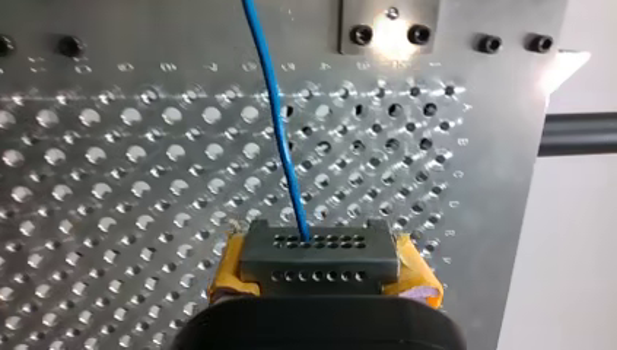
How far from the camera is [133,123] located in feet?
0.749

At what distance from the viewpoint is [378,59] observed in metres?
0.234

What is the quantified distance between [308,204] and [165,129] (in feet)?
0.293

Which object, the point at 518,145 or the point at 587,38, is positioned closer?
the point at 518,145

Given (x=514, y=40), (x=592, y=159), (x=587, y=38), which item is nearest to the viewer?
(x=514, y=40)

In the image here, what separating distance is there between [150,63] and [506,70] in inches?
7.50

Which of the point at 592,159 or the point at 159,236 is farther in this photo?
the point at 592,159

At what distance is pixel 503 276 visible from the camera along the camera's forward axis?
29.6 centimetres

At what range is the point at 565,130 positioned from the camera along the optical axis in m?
0.300

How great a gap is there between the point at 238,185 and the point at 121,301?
0.100 meters

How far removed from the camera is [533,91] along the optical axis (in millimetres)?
253

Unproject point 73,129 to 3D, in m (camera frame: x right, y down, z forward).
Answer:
(-0.119, -0.023, 0.225)

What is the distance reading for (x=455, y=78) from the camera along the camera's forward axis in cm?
24.4

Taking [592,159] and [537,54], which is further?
[592,159]

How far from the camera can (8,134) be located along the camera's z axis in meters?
0.221

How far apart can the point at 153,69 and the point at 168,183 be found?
0.198ft

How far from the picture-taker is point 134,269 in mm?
257

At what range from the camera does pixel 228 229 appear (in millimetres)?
256

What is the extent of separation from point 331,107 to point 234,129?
2.13 inches

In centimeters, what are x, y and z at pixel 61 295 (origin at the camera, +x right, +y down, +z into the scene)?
(-14.3, 7.0, 25.4)

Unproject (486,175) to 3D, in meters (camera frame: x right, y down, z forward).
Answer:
(0.108, 0.000, 0.268)

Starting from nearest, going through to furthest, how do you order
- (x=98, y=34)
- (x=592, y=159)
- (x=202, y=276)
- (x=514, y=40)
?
(x=98, y=34), (x=514, y=40), (x=202, y=276), (x=592, y=159)

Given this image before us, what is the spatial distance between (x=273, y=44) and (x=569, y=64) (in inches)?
7.13
